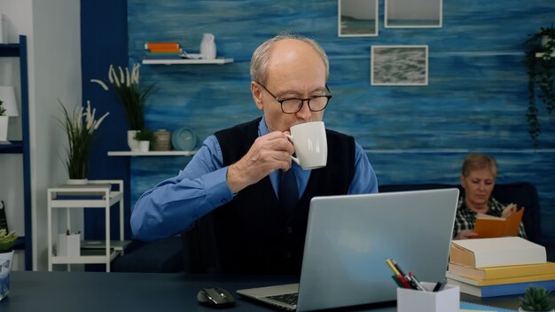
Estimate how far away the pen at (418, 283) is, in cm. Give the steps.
Edge pixels: (408, 272), (425, 291)
Real size across the view ≈ 4.7 cm
Size in pixels = √((425 - 408)² + (291 - 272)²) = 25 px
Focal length ≈ 740 px
Depth = focal length · real size / size in pixels = 740 · 4.7 / 25 = 139.1 cm
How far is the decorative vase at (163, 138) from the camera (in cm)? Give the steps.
Edge pixels: (161, 128), (161, 151)
Real size across the view ≈ 14.1 cm
Size in pixels = 151 - 128 = 23 px
Depth = focal length · real size / size in pixels = 740 · 14.1 / 23 = 453.7 cm
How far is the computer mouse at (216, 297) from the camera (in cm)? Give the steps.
Edge pixels: (196, 297), (234, 298)
Real size across the view ≈ 8.4 cm
Size in pixels = √((234 - 196)² + (298 - 297)²) = 38 px
Depth = focal length · real size / size in pixels = 740 · 8.4 / 38 = 163.6 cm
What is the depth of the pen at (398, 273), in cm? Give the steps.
Edge pixels: (386, 258), (408, 288)
Real size across the view ≈ 7.0 cm
Size in pixels = √((408 - 386)² + (288 - 258)²) = 37 px
Depth = focal length · real size / size in pixels = 740 · 7.0 / 37 = 140.0 cm
